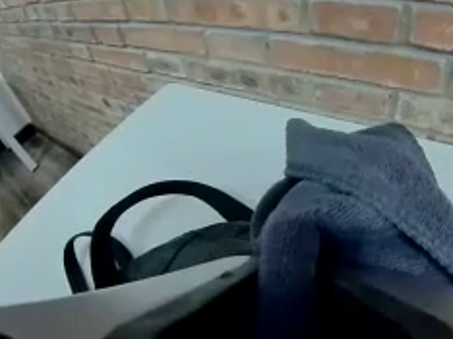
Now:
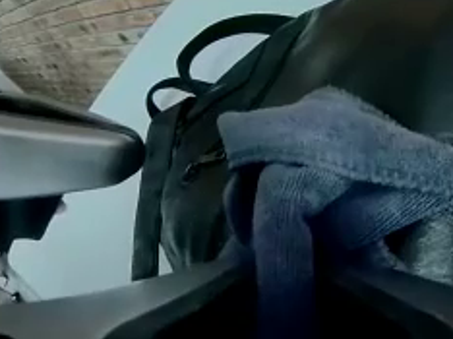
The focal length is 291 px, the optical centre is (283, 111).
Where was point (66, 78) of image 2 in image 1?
[56, 111]
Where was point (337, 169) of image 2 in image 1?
moved
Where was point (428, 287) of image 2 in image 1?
on the gripper
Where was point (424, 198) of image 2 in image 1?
moved
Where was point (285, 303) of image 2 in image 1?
on the gripper
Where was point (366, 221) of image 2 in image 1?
moved
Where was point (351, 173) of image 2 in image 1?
moved
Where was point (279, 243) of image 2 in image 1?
on the gripper
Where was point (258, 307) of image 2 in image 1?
on the gripper
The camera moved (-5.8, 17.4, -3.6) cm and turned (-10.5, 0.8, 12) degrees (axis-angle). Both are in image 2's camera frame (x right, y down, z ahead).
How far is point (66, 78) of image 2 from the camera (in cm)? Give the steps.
In image 1: (56, 111)
Lens distortion: too large to triangulate
Estimated depth ≈ 122.7 cm
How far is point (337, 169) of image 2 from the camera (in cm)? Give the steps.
In image 1: it moved, so can't triangulate
Estimated depth ≈ 10.1 cm
